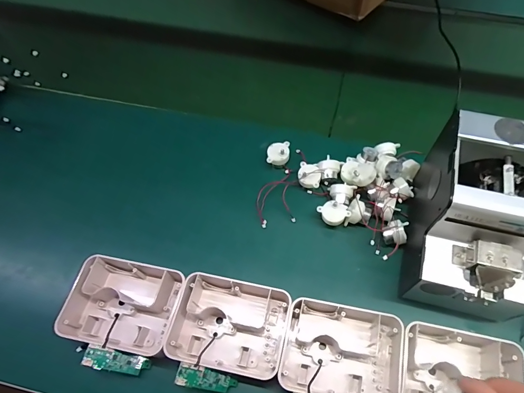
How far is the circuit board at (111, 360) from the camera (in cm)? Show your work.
Edge pixels: (83, 354), (148, 368)
True size ~ 7.5 cm
Size in pixels = sqrt((148 - 83)**2 + (368 - 354)**2) = 66 px
Focal length ~ 330 px
Distance from the camera = focal length * true size / size in pixels = 330 * 7.5 / 66 = 37.5 cm
